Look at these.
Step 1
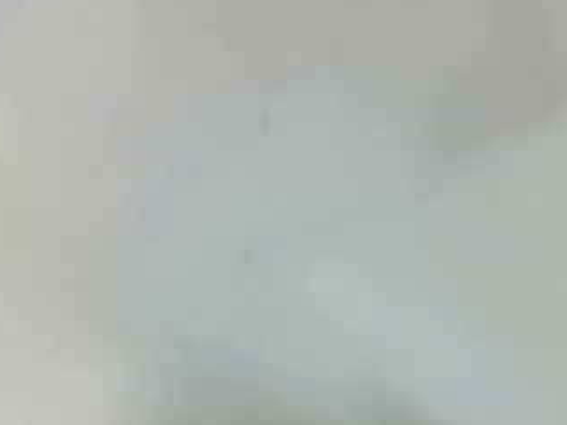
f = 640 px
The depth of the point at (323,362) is 244 millimetres.
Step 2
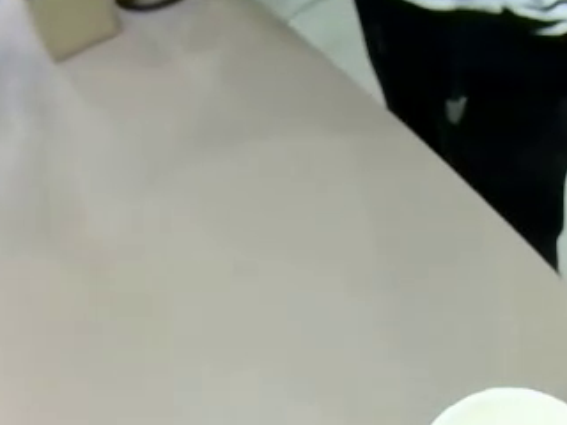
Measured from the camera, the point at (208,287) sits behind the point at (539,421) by 229 millimetres.
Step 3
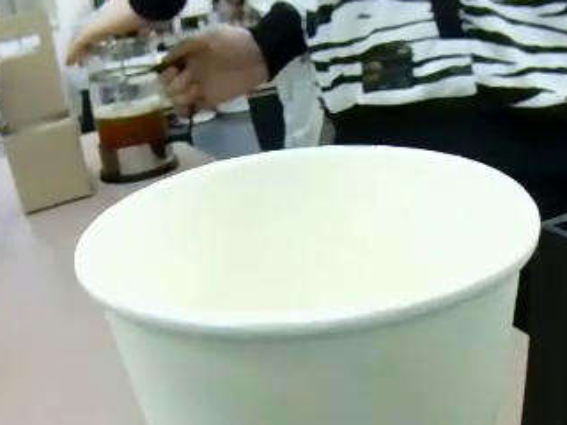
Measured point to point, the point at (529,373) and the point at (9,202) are 717 millimetres apart.
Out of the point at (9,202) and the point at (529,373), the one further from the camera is the point at (9,202).
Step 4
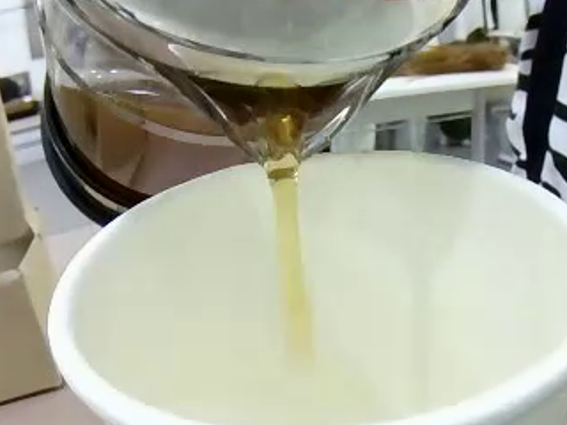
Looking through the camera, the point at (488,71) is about 1805 millimetres away.
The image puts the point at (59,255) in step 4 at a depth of 702 millimetres.
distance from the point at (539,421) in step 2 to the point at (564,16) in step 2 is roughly 379 millimetres
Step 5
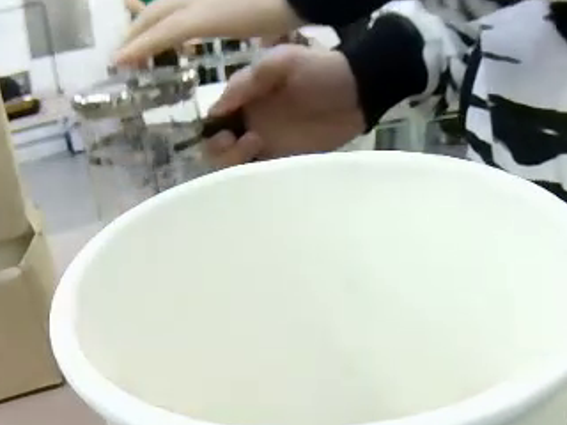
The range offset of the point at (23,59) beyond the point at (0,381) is 5339 millimetres.
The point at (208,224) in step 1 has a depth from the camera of 253 millimetres.
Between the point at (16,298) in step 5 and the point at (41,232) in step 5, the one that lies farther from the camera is the point at (41,232) in step 5.
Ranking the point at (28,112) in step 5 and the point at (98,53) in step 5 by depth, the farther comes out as the point at (98,53) in step 5.
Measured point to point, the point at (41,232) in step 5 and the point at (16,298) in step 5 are 98 millimetres apart.
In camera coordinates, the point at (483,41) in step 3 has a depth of 511 millimetres.
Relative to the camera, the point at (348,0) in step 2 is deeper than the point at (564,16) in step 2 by 1836 millimetres.
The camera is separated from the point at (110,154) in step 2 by 601 millimetres.
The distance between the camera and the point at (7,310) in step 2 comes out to 505 millimetres.
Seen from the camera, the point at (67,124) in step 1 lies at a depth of 259 millimetres.
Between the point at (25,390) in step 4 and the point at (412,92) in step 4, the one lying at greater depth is the point at (412,92) in step 4.
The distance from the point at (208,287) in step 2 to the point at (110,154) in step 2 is 184 millimetres.
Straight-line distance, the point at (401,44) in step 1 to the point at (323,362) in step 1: 141 millimetres.
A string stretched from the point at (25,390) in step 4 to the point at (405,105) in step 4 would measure 1373 millimetres.
